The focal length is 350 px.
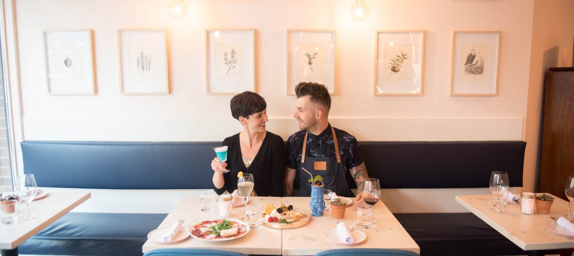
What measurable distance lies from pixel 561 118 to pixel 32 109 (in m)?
5.14

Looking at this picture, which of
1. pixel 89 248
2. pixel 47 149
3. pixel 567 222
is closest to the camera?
pixel 567 222

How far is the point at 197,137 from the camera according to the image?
134 inches

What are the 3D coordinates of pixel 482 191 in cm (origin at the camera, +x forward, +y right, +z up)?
(343, 191, -62)

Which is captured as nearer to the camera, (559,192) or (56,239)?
(56,239)

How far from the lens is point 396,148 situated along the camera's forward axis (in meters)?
3.26

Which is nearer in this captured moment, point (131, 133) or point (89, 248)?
point (89, 248)

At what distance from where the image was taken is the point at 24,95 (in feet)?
11.3

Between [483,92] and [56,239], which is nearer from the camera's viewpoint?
[56,239]

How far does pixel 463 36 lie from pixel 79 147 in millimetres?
3761

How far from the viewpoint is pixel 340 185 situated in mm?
2957

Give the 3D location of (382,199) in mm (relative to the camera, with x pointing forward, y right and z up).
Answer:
(3383, 923, -687)

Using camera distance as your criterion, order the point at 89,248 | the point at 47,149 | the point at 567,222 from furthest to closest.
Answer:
1. the point at 47,149
2. the point at 89,248
3. the point at 567,222

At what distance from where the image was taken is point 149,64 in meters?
3.35

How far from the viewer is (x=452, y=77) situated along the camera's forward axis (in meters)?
3.36

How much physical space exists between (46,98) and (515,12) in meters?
4.61

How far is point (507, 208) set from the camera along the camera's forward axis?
240 centimetres

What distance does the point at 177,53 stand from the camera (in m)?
3.36

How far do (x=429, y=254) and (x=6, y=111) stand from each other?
4.10m

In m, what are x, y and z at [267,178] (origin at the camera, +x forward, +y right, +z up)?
(3.02, -0.17, -0.44)

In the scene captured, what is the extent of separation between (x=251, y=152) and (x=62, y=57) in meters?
2.09

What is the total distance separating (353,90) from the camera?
339cm

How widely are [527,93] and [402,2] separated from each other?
5.00ft
